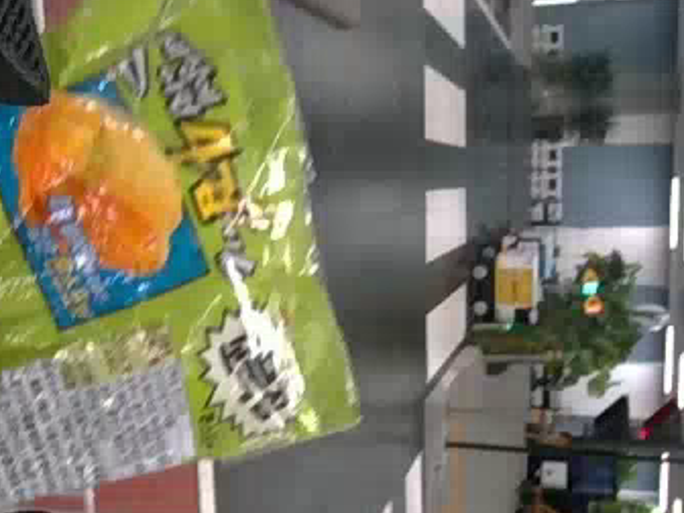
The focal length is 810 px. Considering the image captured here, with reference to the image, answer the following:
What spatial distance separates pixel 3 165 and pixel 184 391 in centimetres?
8.6

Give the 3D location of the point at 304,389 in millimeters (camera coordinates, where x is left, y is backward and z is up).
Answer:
(13, -281, -47)

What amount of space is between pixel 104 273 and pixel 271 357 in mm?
64

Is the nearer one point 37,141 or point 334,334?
point 37,141

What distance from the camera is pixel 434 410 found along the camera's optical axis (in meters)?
5.869

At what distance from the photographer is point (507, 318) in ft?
24.737

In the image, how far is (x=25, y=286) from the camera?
8.93 inches

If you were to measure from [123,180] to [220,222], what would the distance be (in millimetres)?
33

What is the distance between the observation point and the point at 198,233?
0.810 ft

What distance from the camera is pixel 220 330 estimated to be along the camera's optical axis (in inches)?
10.04

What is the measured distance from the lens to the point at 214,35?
0.257 metres

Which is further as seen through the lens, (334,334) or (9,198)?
(334,334)

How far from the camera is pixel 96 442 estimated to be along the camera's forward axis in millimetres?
245

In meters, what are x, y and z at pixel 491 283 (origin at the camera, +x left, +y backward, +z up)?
(-1.411, -7.544, -0.265)

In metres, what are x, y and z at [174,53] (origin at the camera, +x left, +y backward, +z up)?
(0.051, -0.249, 0.061)

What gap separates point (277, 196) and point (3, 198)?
0.278 feet

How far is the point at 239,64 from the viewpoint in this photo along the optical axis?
260mm

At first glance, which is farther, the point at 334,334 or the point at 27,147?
the point at 334,334

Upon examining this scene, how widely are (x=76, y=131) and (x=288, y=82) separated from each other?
3.00 inches

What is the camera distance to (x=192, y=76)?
0.250 metres
